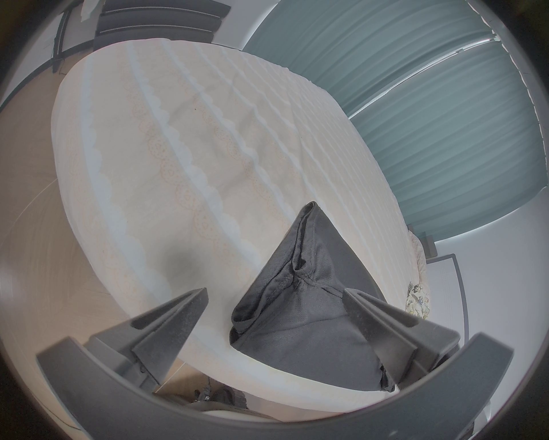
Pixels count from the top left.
Q1. Range to pixel <351, 246> in inches? Roughly is fine. Spell it out.
A1. eleven inches

Q2. Assess if pixel <179, 181> is at a larger distance from the camera than pixel <377, 99>. Answer yes or no.
A2. no

Q3. Which one is less deep in the scene, pixel <352, 197> or pixel <223, 352>?
A3. pixel <223, 352>

Q4. From the camera, how far is pixel <200, 108> in inches? Roughly is fine. Spell it out.
A4. six inches

Q5. Can you measure pixel <352, 197> to pixel <179, 181> in inches? Roughly is fine. Spell it out.
A5. fifteen inches

Q6. Estimate the camera's range to pixel <379, 101>. I need it in inches. Roughly is fine. Spell it out.
A6. thirty-eight inches

